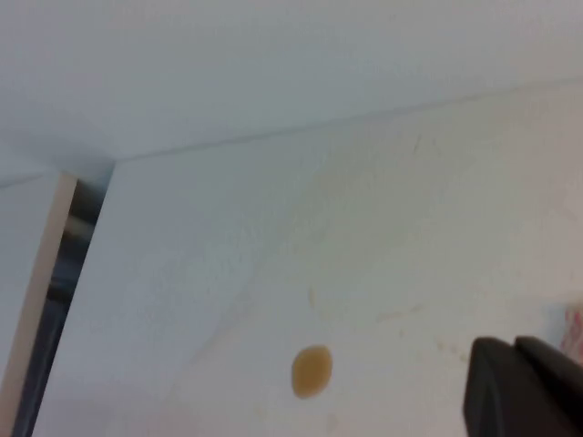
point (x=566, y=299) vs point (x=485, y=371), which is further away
point (x=566, y=299)
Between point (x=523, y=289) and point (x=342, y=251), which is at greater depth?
point (x=342, y=251)
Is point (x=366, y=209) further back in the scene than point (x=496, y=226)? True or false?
true
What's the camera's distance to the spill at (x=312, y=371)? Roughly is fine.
0.48 meters
